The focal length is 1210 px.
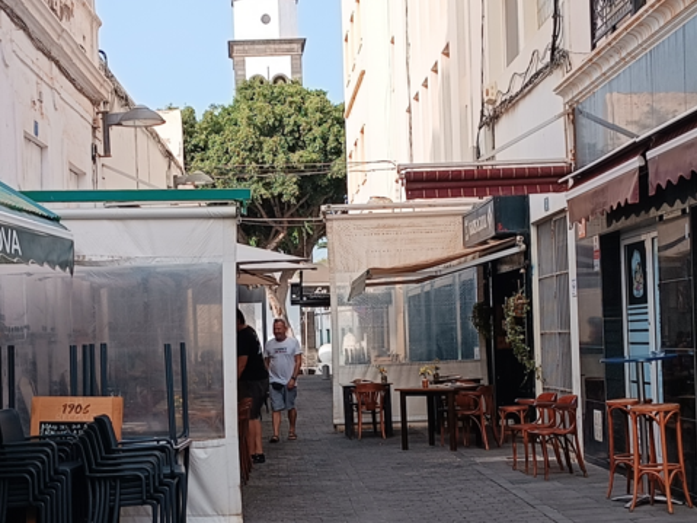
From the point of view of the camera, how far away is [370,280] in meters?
18.0

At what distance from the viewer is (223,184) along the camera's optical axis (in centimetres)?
3923

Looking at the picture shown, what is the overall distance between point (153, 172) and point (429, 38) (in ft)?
21.3

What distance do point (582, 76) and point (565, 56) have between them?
45.5 inches

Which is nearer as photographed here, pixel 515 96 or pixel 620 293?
pixel 620 293

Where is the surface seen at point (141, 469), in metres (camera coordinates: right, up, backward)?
(-1.41, -1.41, -8.09)

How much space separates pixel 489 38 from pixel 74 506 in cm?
1168

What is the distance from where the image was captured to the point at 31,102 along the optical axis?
43.6 feet

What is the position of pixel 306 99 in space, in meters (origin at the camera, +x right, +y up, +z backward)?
(-1.53, 5.73, -43.18)

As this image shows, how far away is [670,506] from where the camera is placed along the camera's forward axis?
957 cm

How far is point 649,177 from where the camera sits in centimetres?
930

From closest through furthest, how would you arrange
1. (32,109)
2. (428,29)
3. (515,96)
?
1. (32,109)
2. (515,96)
3. (428,29)

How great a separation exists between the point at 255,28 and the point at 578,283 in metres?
57.5

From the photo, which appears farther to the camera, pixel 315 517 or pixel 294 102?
pixel 294 102

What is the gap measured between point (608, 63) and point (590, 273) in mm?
2297

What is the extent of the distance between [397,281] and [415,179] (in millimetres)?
4870

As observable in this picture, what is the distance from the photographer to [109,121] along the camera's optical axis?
1753cm

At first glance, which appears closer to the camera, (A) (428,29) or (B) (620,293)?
(B) (620,293)

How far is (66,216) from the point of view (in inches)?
363

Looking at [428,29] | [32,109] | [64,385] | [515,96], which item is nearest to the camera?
[64,385]

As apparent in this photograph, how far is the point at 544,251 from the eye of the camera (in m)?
15.3

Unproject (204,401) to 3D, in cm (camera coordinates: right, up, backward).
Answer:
(-112, -108, -929)

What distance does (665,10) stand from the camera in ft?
32.8
